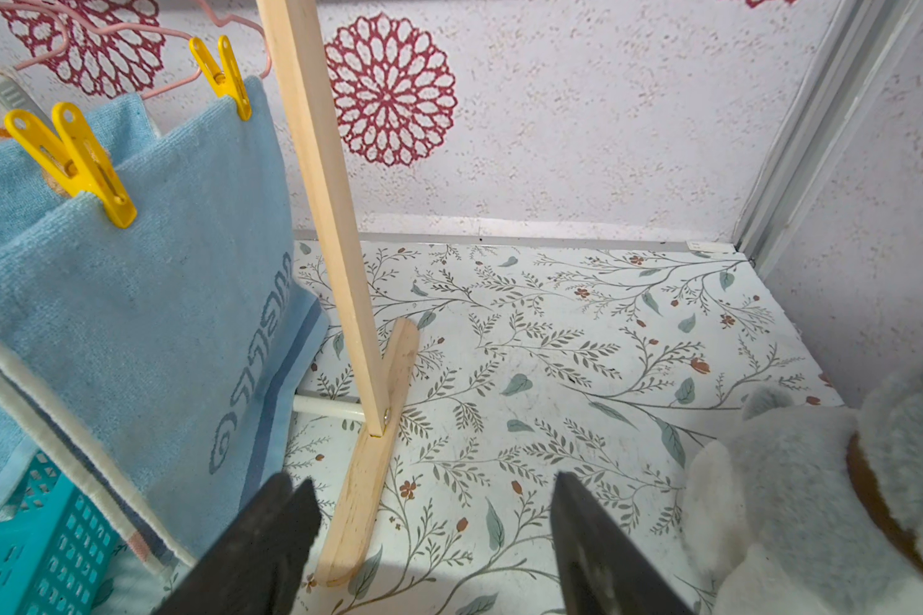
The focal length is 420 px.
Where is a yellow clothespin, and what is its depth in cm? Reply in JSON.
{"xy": [74, 157], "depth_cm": 18.3}
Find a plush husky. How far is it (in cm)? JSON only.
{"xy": [855, 516], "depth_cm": 19.2}
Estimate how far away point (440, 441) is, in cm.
35.8
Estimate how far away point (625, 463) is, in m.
0.33
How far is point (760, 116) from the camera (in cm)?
46.6
